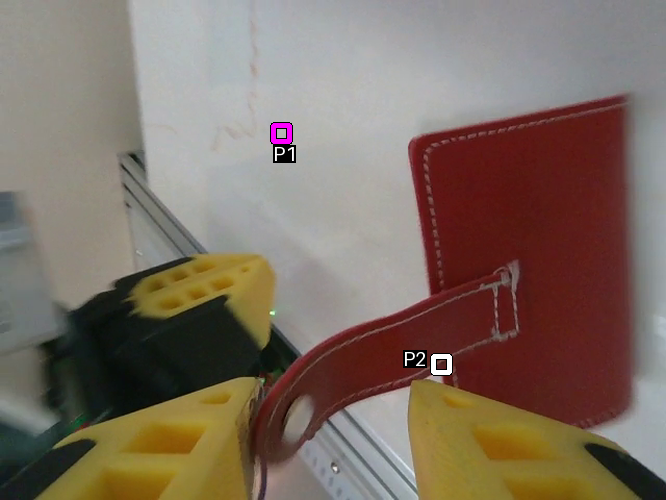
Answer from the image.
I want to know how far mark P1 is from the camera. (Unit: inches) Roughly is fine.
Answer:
10
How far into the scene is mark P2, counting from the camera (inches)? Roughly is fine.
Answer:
5
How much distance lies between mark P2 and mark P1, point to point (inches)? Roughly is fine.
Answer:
7
